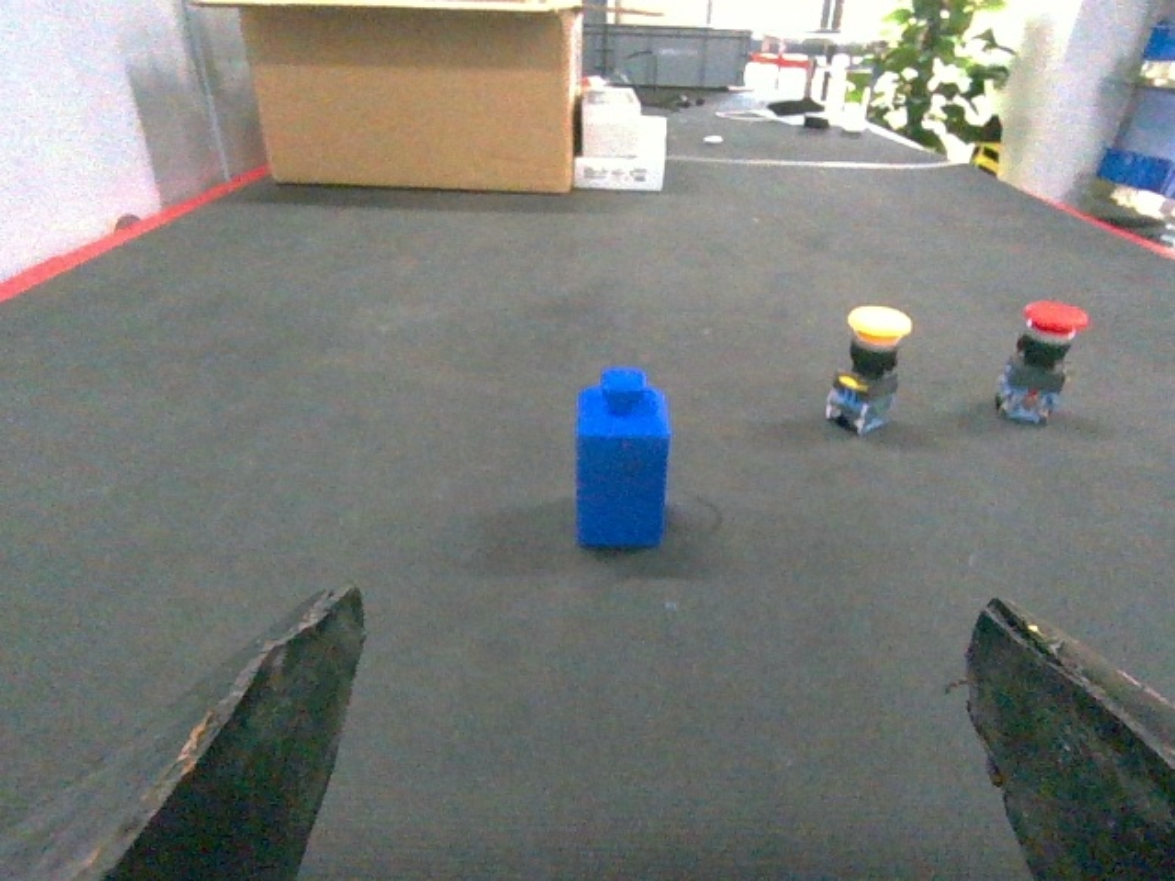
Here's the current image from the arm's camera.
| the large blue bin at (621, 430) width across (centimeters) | 4.5 |
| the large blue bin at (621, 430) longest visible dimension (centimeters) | 9.5 |
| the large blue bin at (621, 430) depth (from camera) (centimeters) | 36.5 |
